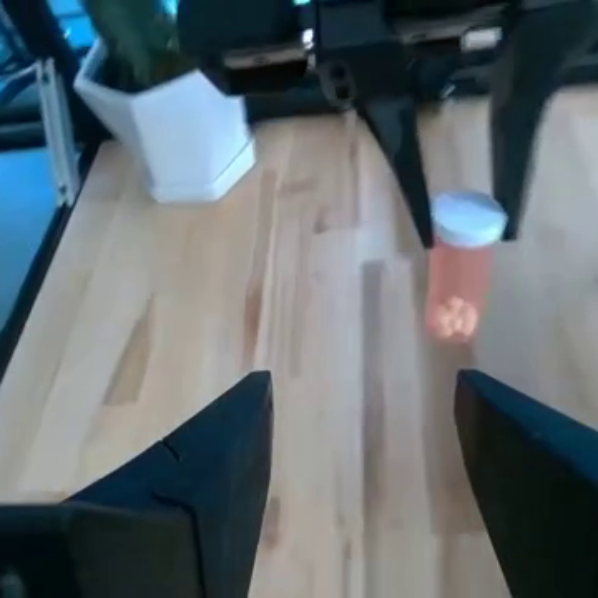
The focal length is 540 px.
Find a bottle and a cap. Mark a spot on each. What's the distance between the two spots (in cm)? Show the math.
Bottle: at (455, 279), depth ≈ 20.4 cm
Cap: at (465, 216), depth ≈ 19.3 cm
Offset across the image ≈ 2.2 cm
Depth offset = 20.4 − 19.3 = 1.1 cm
Distance = √(offset across the image² + depth offset²) = √(2.2² + 1.1²) = 2.5 cm
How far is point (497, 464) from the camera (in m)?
0.086
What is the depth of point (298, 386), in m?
0.422
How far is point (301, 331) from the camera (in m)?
0.452
